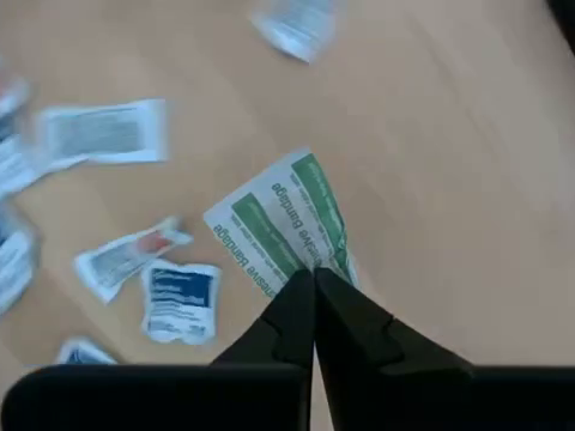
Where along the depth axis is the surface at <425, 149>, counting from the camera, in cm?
21.2
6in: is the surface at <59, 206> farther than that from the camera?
yep
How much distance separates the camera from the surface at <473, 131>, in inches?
8.4
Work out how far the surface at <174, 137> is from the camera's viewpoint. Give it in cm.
19.9
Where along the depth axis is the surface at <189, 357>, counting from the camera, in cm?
21.8
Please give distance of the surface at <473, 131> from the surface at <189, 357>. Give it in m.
0.201
